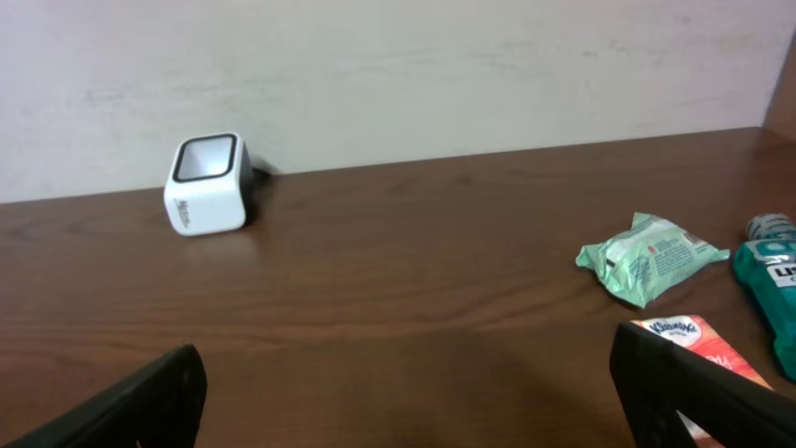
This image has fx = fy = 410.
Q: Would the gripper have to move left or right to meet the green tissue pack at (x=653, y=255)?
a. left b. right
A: b.
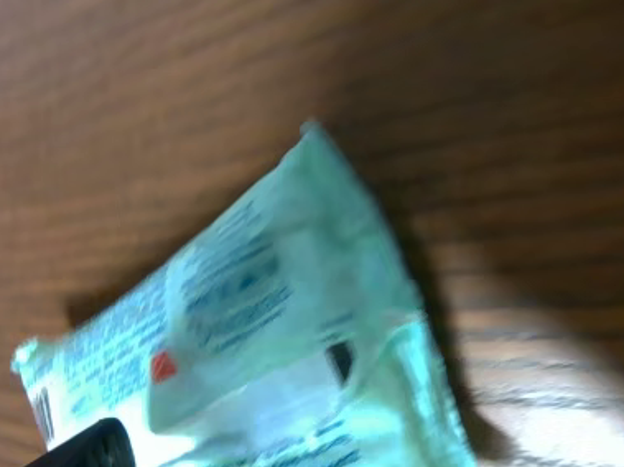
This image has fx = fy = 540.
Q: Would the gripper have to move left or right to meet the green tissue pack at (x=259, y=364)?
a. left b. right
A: a.
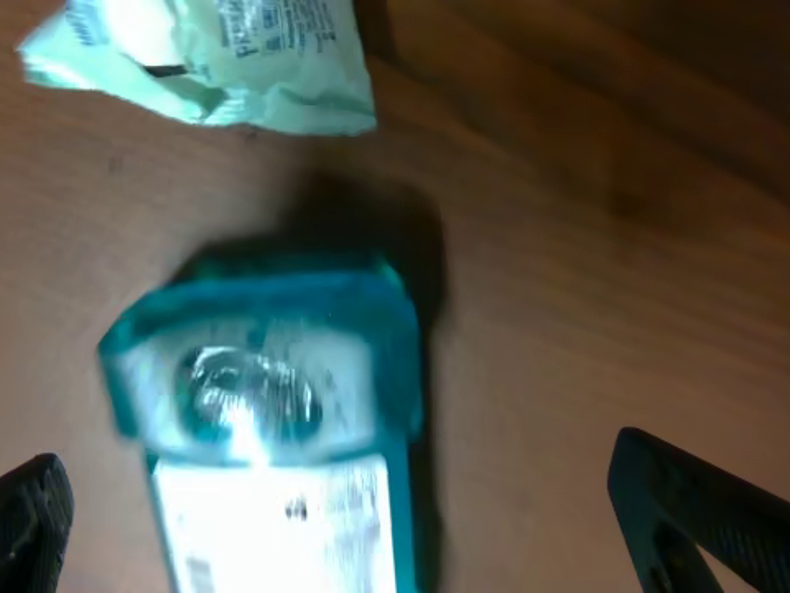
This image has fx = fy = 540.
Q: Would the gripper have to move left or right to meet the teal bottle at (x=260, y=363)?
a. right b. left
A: b.
